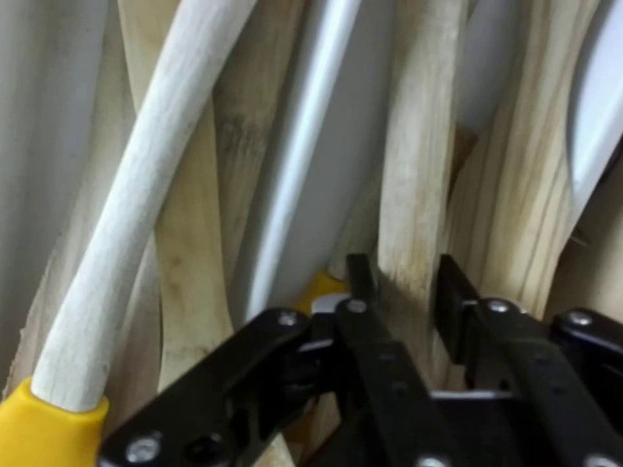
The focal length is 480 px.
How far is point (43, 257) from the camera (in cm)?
17.8
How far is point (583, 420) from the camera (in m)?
0.078
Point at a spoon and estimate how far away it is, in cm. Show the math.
Location: (419, 149)
Endpoints: (380, 190), (447, 194)
Size in pixels = √((447 - 380)² + (194 - 190)²) = 67 px
Physical size ≈ 2.1 cm
Depth = focal length × physical size / size in pixels = 480 × 2.1 / 67 = 15.0 cm
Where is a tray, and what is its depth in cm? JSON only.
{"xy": [294, 174], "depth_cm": 14.9}
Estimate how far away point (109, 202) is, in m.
0.133
